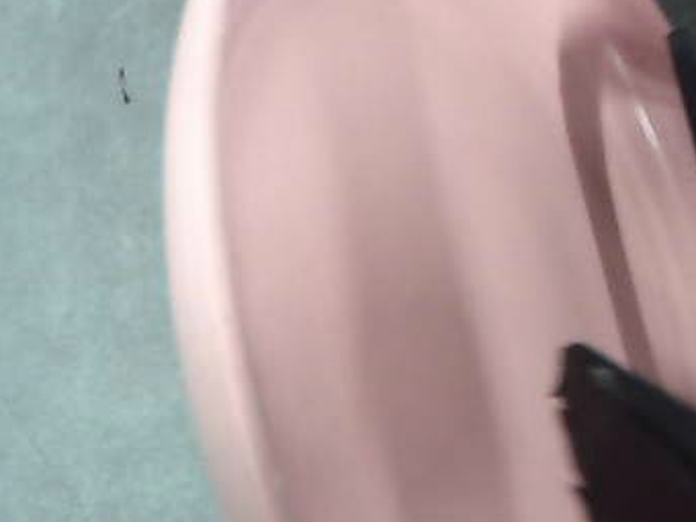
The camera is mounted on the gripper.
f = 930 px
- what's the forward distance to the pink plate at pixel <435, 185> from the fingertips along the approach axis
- Still 0.078 meters.
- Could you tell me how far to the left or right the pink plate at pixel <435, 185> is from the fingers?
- Best guess: 0.037 meters right.
